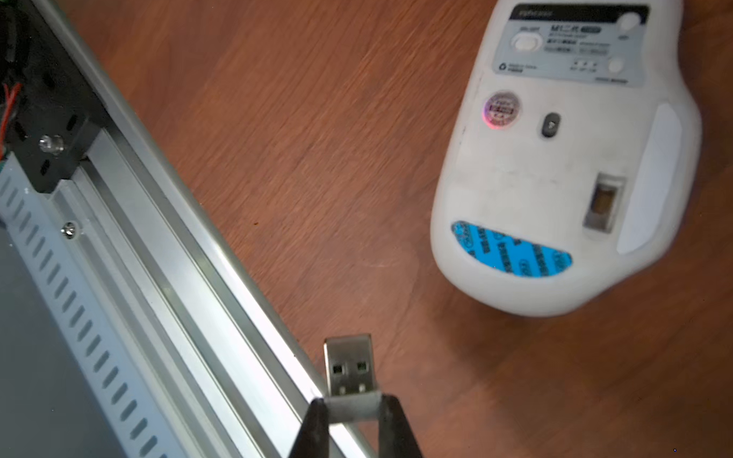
Looking at this photo, what's the depth of the white mouse seen at (564, 138) in cm?
11.0
Give the depth of the wireless mouse receiver seen at (349, 365) relative to the camera. Answer in cm.
9.6
How far off is the point at (483, 95) from whoever took this picture in cm?
12.2
Please tell me the depth of the point at (321, 294) as seen from the camera. Answer in cm.
17.3
Estimate how far from the lens the point at (712, 263) is. Answer in cm.
12.3
